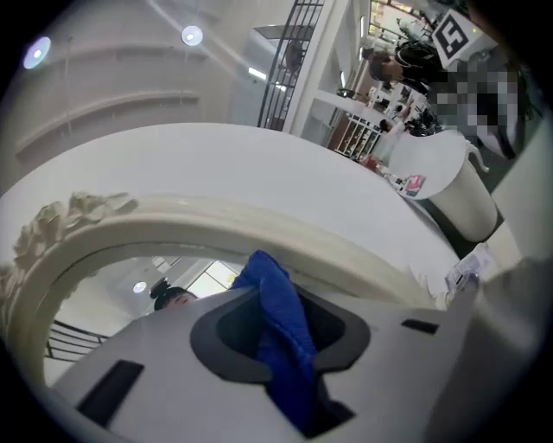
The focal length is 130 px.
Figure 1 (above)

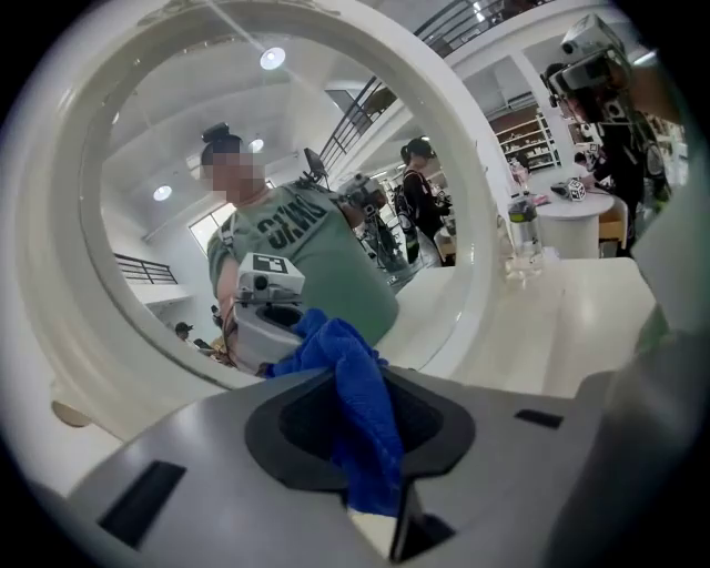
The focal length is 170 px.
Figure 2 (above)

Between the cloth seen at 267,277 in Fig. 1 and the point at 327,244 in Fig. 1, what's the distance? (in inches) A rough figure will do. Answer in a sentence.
A string stretched from the cloth seen at 267,277 in Fig. 1 to the point at 327,244 in Fig. 1 would measure 3 inches.
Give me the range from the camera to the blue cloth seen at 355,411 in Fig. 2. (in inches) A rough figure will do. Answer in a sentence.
The distance from the camera to the blue cloth seen at 355,411 in Fig. 2 is 3 inches.
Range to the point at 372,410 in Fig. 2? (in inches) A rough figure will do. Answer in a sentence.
The point at 372,410 in Fig. 2 sits 3 inches from the camera.
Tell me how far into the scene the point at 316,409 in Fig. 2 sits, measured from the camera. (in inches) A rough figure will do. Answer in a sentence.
Judging by eye, the point at 316,409 in Fig. 2 is 3 inches from the camera.
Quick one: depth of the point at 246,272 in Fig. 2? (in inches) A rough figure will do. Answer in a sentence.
The distance from the camera to the point at 246,272 in Fig. 2 is 7 inches.
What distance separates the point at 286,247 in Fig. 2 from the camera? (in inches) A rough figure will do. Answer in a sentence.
Relative to the camera, the point at 286,247 in Fig. 2 sits at a depth of 18 inches.
